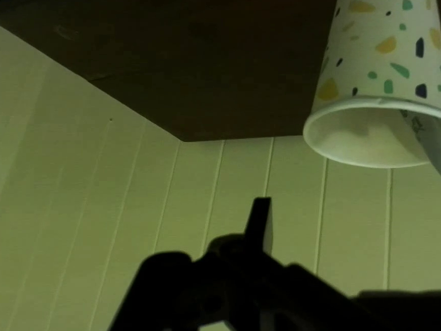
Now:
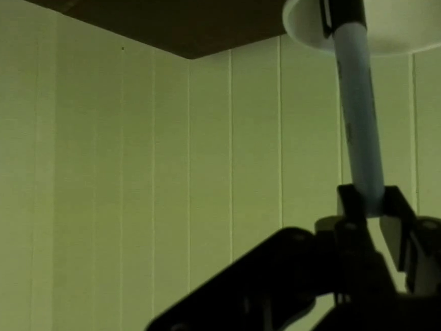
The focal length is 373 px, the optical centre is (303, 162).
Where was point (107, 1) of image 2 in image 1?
[135, 79]
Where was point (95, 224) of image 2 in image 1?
[21, 295]
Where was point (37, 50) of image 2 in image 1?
[14, 104]
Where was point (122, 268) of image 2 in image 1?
out of view
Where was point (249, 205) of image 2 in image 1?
hidden
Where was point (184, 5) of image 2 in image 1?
[202, 96]
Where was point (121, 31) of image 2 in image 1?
[132, 105]
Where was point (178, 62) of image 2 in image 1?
[166, 141]
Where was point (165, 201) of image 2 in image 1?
[118, 277]
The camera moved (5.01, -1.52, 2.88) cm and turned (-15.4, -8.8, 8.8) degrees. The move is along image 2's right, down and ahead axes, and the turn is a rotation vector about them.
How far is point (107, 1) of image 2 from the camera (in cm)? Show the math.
Match in image 1: (135, 79)
Lens distortion: small
Corrected for the turn = (135, 79) rotated by (15.4, 8.8, -8.8) degrees = (170, -2)
Shift in x = 170 - 107 = 63 px
Pixels from centre = 170 - 303 = -133 px
Depth = (focal length * move right - pixels from centre * move ahead) / shift = (373 * 5.01 - (-133) * 2.88) / 63 = (1868.73 - (-383.04)) / 63 = 2251.77 / 63 = 35.7 cm
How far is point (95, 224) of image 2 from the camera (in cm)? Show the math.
Match in image 1: (21, 295)
Lens distortion: small
Corrected for the turn = (21, 295) rotated by (15.4, 8.8, -8.8) degrees = (129, 214)
Shift in x = 129 - 95 = 34 px
Pixels from centre = 129 - 303 = -174 px
Depth = (focal length * move right - pixels from centre * move ahead) / shift = (373 * 5.01 - (-174) * 2.88) / 34 = (1868.73 - (-501.12)) / 34 = 2369.85 / 34 = 69.7 cm
